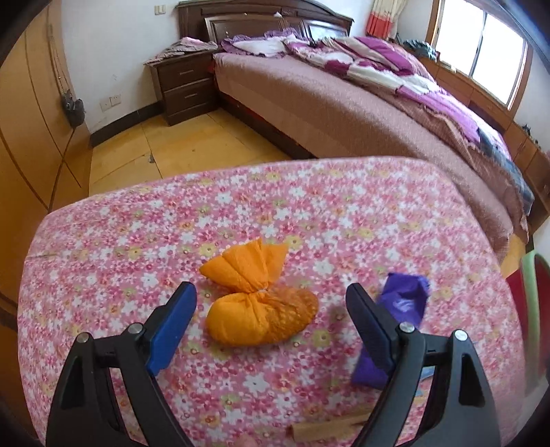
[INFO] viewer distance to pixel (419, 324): 97 mm.
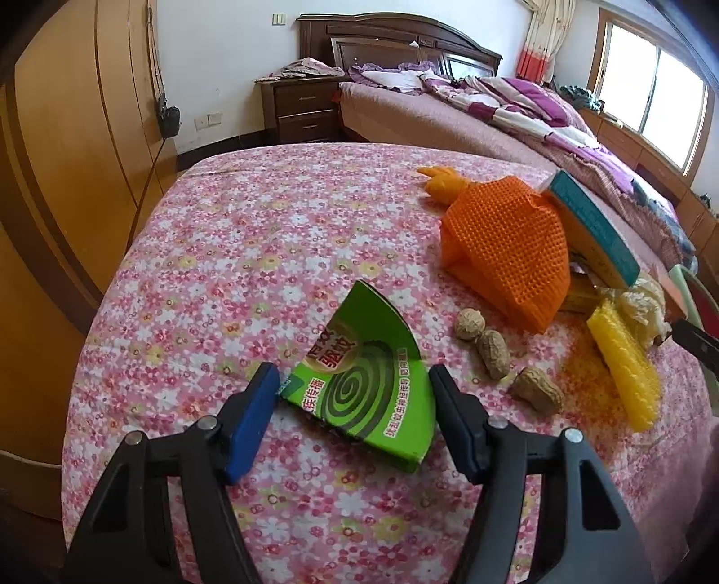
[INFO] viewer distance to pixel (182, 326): 130 mm.
